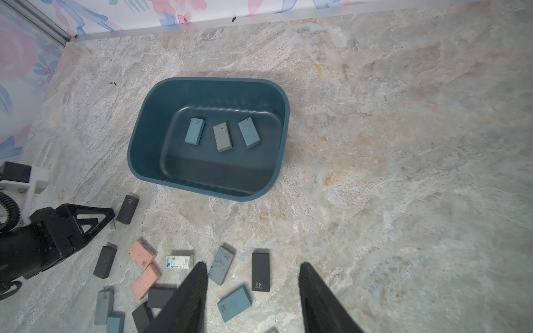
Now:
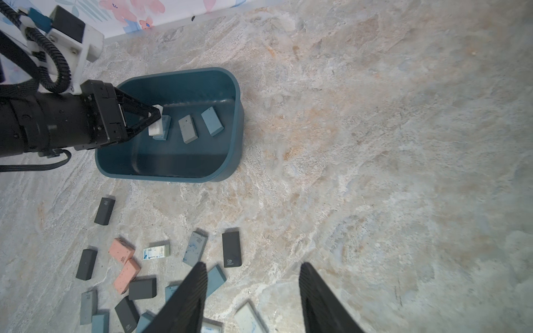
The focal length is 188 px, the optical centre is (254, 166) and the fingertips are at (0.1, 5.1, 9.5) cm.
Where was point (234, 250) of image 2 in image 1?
[263, 273]
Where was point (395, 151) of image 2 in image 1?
[449, 194]
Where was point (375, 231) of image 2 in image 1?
[421, 277]
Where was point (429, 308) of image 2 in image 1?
out of view
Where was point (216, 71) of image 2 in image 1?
[264, 84]
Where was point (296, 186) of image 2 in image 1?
[335, 215]
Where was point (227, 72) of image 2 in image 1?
[276, 86]
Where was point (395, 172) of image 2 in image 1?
[448, 217]
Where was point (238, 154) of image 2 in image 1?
[277, 173]
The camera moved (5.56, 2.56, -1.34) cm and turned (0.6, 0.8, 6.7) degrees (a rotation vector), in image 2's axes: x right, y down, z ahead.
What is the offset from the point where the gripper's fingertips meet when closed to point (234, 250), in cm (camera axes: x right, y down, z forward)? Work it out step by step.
Same point in image 1: (263, 273)
Lens distortion: small
Corrected for the turn = (263, 273) rotated by (-0.6, -0.8, -6.7) degrees = (273, 274)
Parallax in x = 273 − 234 = 39 px
Pixels from centre = 273 − 254 = 19 px
Depth = (focal length × move right − pixels from centre × move ahead) / parallax = (188 × 5.56 − 19 × (-1.34)) / 39 = (1045.28 − (-25.46)) / 39 = 1070.74 / 39 = 27.5 cm
Right of the camera ≈ -3.0 cm
Down from the camera ≈ 11.5 cm
From the fingertips = (right, down, depth) − fingertips = (-3.0, 11.5, 27.5) − (0.1, 5.1, 9.5) = (-3.1, 6.4, 18.0) cm
If I closed now, would that point be between the fingertips? no
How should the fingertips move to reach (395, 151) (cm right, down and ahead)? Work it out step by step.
Same point in image 1: (449, 194)
Lens distortion: small
Corrected for the turn = (449, 194) rotated by (-0.6, -0.8, -6.7) degrees = (446, 173)
Parallax in x = 446 − 395 = 51 px
Pixels from centre = 446 − 254 = 192 px
Depth = (focal length × move right − pixels from centre × move ahead) / parallax = (188 × 5.56 − 192 × (-1.34)) / 51 = (1045.28 − (-257.28)) / 51 = 1302.56 / 51 = 25.5 cm
Right of the camera ≈ 19.1 cm
Down from the camera ≈ -1.9 cm
From the fingertips = (right, down, depth) − fingertips = (19.1, -1.9, 25.5) − (0.1, 5.1, 9.5) = (19.0, -7.0, 16.0) cm
If I closed now, would that point be between the fingertips? no
